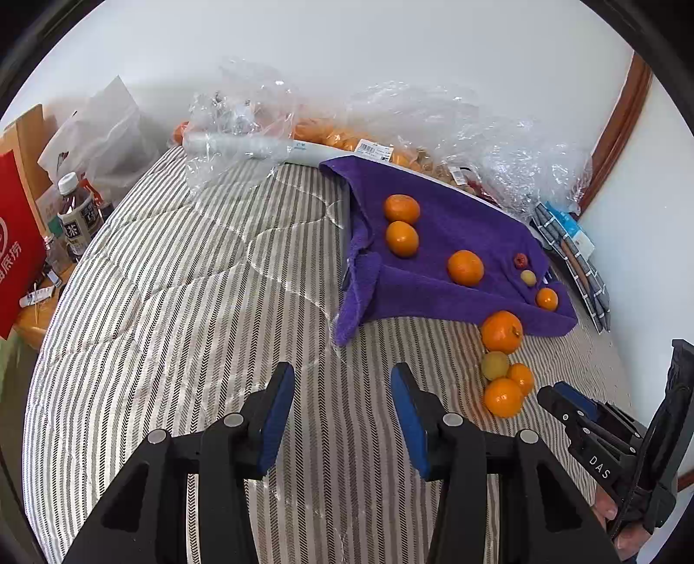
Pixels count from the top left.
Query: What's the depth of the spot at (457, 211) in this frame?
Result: Roughly 35.4 centimeters from the viewpoint.
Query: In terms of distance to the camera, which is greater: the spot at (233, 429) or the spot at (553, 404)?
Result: The farther one is the spot at (553, 404).
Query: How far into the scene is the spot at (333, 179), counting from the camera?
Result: Estimated at 33.4 centimeters.
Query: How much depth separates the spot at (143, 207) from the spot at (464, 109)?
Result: About 15.2 centimeters further away.
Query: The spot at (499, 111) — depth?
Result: 36.3 centimeters, roughly.
